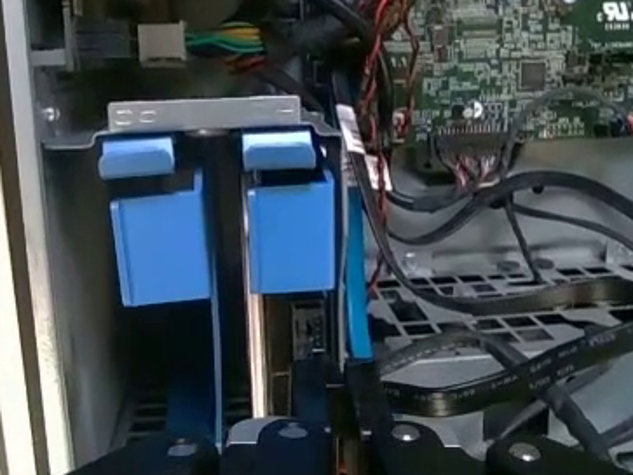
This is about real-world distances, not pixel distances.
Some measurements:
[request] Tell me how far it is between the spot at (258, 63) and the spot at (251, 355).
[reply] 10.6 cm
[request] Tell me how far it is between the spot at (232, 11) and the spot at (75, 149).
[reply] 14.3 cm
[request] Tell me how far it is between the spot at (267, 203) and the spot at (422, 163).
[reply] 16.0 cm
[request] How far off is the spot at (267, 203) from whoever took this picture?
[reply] 16.2 cm
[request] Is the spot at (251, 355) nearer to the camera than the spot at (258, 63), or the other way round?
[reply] the spot at (251, 355)
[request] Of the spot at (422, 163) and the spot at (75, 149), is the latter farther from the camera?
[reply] no
